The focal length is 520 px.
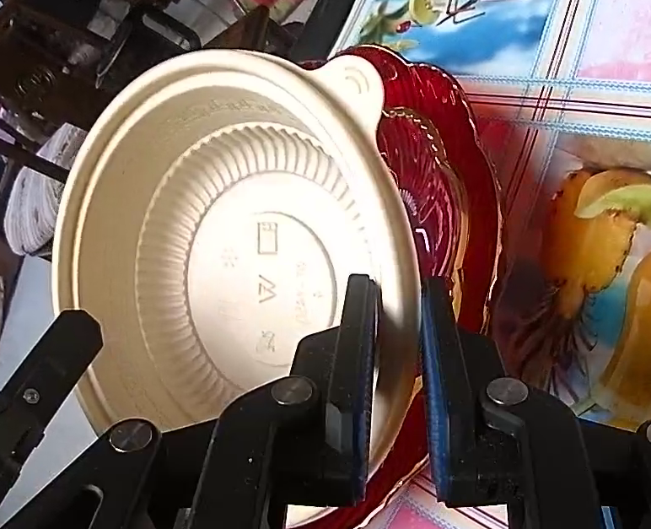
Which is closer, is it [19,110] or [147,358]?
[147,358]

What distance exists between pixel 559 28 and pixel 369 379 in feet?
0.565

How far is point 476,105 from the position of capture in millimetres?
201

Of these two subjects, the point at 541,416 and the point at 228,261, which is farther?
the point at 228,261

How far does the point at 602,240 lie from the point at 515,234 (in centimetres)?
3.2

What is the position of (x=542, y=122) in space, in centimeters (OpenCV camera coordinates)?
(8.1, -5.1, 17.7)

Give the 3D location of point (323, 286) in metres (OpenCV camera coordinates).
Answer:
(-0.001, 0.007, 0.169)

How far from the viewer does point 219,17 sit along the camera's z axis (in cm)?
236.3

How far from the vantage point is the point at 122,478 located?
6.6 centimetres

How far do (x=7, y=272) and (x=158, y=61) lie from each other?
11.880 ft

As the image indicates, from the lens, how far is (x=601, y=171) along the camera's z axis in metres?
0.155

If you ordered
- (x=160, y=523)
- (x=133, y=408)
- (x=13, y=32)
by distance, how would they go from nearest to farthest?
(x=160, y=523)
(x=133, y=408)
(x=13, y=32)

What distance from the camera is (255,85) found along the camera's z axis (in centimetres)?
13.7

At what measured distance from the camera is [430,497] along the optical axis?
0.530 feet

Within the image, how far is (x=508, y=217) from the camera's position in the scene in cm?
17.8

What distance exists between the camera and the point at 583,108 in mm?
165

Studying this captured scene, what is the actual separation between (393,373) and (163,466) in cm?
5.8

